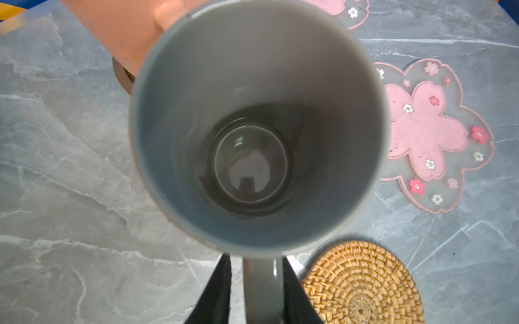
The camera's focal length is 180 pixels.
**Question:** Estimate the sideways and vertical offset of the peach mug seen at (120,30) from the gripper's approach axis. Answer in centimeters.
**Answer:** Left 7.2 cm, up 10.2 cm.

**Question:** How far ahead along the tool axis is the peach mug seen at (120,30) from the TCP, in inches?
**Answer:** Approximately 2.4 in.

